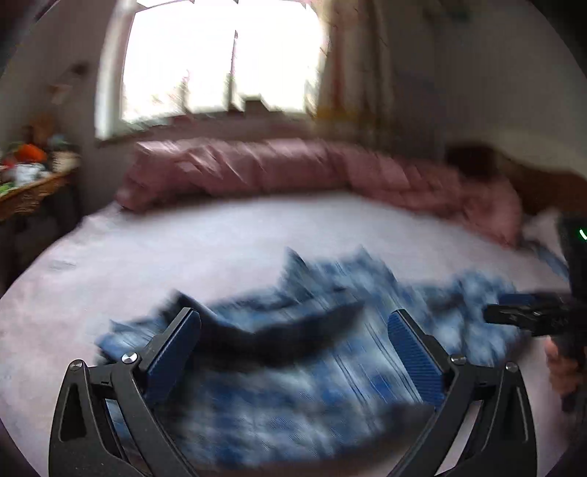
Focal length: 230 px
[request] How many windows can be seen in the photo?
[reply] One
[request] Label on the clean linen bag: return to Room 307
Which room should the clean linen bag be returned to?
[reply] Room 307
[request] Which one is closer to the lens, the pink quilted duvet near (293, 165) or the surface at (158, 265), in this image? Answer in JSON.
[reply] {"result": "surface at (158, 265)"}
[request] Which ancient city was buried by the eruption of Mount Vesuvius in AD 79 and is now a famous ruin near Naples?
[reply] The city was Pompeii.
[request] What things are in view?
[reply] Bed, blue patterned cloth, pink bedding, window, curtain, wooden table, grippers
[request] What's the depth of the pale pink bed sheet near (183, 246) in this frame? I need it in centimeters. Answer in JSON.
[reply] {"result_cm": 44.8}
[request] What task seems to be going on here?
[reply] Someone or something seems to be spreading out or folding a blue patterned cloth on a bed.
